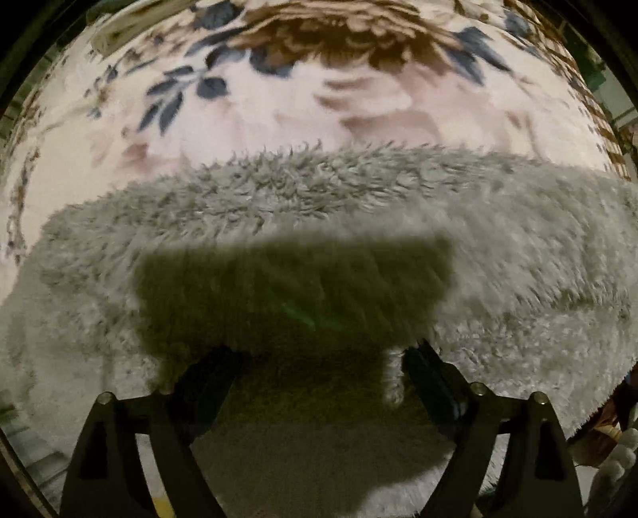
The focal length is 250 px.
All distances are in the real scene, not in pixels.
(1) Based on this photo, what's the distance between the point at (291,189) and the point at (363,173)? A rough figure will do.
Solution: roughly 3 centimetres
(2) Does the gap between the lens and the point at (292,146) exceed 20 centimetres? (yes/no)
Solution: no
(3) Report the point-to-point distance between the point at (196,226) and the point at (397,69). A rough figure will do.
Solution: approx 13 centimetres
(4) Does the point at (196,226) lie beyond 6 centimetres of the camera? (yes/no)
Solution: yes
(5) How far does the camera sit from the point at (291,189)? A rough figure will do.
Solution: Its depth is about 10 centimetres.
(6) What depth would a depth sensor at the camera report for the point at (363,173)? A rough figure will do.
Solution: Approximately 10 centimetres.
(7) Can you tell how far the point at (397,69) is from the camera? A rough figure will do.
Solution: It's 9 centimetres away.
